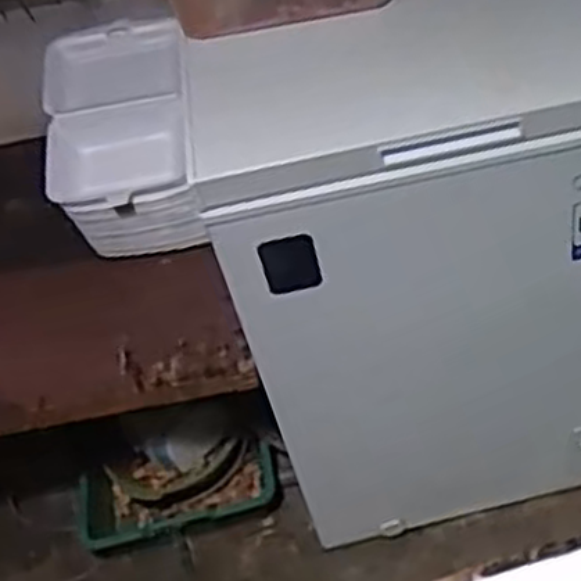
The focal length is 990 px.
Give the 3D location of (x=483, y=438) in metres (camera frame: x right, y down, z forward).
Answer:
(0.290, 0.221, 1.480)

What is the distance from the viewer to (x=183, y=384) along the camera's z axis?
50.49 inches

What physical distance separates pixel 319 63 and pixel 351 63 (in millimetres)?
42

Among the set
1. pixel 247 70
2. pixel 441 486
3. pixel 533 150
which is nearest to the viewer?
pixel 533 150

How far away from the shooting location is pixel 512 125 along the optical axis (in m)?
1.000

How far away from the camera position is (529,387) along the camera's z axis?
139.8 centimetres

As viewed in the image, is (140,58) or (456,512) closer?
(140,58)

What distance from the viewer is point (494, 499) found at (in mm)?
1579

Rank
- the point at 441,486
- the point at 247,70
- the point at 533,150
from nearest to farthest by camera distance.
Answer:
the point at 533,150 < the point at 247,70 < the point at 441,486

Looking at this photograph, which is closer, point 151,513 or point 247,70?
point 247,70

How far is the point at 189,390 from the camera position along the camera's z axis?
1.289 metres

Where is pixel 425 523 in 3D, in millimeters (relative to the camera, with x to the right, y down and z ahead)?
(219, 371, 1610)

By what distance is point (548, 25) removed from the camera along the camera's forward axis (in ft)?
4.206

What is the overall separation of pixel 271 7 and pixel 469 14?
28.4cm

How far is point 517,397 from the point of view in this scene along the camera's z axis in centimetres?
141.1

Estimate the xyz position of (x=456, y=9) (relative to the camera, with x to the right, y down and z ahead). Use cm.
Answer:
(21.6, -36.8, 124.8)

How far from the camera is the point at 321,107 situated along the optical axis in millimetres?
1378

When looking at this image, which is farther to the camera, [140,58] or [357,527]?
[357,527]

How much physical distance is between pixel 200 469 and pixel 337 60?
72.5 cm

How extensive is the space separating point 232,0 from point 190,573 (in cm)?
94.5

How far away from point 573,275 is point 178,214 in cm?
50.4

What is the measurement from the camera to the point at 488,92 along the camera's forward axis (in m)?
1.372

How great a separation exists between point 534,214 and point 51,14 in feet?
2.488
